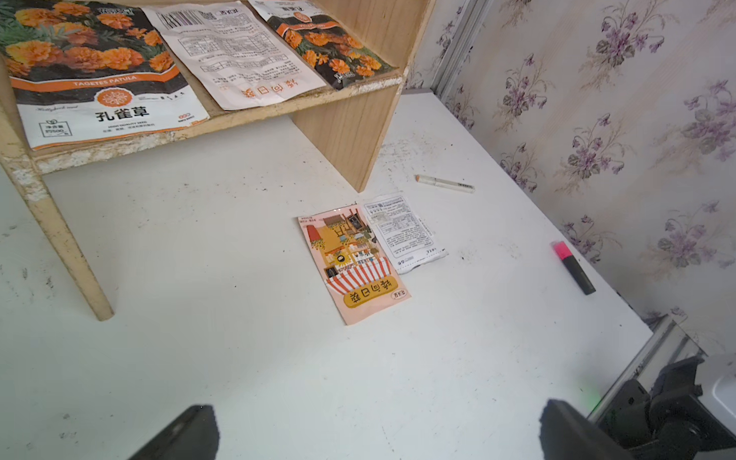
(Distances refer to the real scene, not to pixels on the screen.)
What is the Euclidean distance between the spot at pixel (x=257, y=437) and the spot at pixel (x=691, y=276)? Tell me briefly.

They're about 79 centimetres apart.

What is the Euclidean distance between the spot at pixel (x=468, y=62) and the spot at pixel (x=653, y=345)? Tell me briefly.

They're about 73 centimetres apart.

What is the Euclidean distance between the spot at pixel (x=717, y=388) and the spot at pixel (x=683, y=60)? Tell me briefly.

They're about 52 centimetres apart.

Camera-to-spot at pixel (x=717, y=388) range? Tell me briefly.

Looks like 34 centimetres.

